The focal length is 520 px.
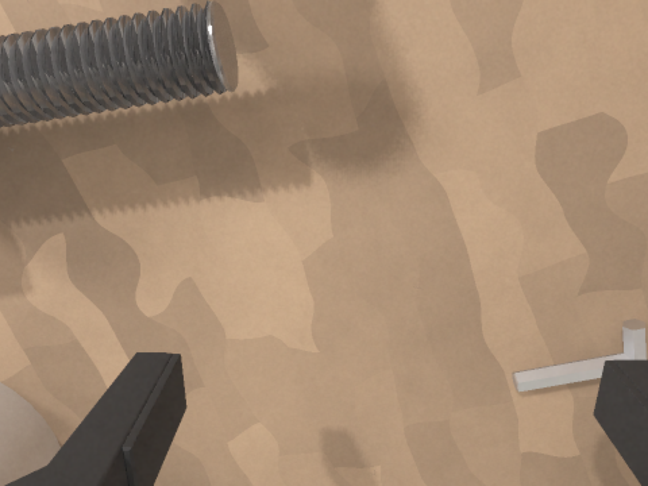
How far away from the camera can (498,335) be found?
0.166 metres

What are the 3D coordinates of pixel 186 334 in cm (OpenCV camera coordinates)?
(-4.4, 3.0, 17.0)

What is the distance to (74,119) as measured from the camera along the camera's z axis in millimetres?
148

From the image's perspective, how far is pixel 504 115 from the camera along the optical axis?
14.2 cm

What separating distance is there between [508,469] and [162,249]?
140 millimetres

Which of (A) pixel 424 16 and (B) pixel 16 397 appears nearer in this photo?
(A) pixel 424 16

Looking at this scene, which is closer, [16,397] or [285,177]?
[285,177]

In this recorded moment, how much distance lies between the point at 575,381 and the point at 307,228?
9.7cm

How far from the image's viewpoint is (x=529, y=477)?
185 millimetres

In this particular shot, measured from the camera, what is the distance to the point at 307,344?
17.0 centimetres

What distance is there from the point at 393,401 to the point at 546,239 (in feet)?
0.237

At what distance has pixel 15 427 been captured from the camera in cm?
17.4

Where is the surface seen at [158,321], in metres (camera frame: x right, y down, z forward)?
(-0.053, 0.025, 0.169)

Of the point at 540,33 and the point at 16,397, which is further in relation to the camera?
the point at 16,397

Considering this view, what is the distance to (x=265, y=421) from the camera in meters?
0.181

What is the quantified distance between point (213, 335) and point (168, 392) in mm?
78

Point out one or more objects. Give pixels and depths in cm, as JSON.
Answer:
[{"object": "hex key", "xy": [585, 366], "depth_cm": 16.3}, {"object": "bolt", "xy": [58, 76], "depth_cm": 11.3}]

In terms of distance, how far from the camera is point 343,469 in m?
0.187
